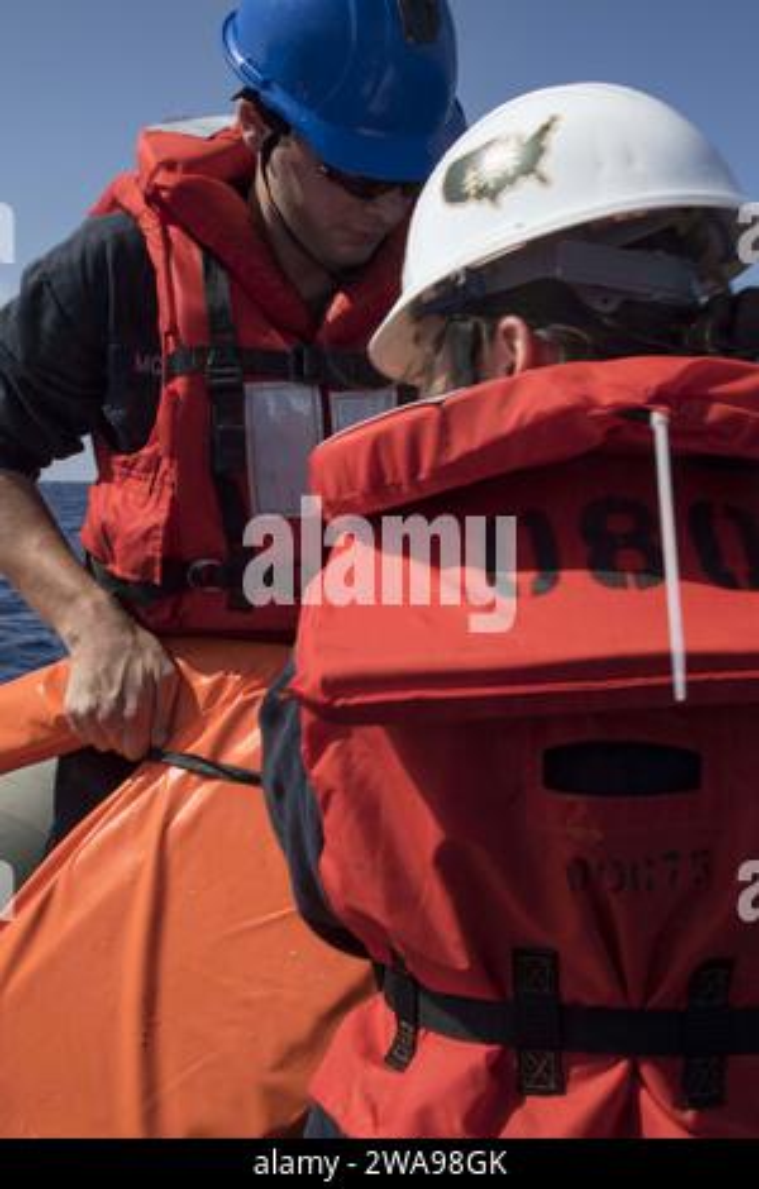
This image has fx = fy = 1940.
**Please report the distance between the lens and the white safety helmet at [557, 198]. Answer in m. No need to be exact.**
1.4

**Please report the distance between the lens and the spot at pixel [537, 785]. Answer in m. No need to be exact.**
1.3

**Please report the distance between the lens and the helmet chin strap at [287, 226]. Answer in m. No need to be exact.**
2.1

**Please report the distance between the lens and the sunglasses at [368, 185]. Answer in m. No need to be exact.**
2.0

